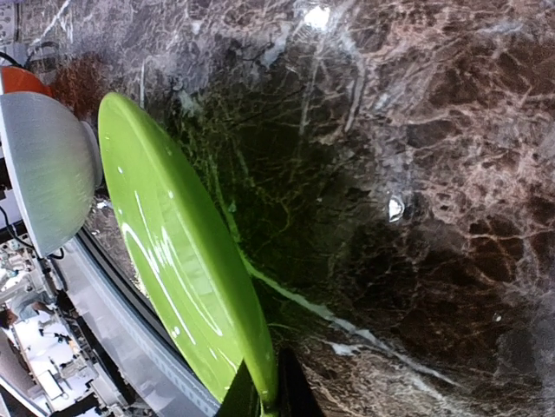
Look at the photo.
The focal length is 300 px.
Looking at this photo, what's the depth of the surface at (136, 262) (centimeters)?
17.4 cm

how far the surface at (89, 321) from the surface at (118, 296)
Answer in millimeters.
434 mm

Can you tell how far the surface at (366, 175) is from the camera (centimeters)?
7.7 cm

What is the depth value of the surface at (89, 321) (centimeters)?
58.0 cm

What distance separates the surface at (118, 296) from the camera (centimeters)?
28.1 cm

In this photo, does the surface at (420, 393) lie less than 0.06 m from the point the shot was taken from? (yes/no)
No

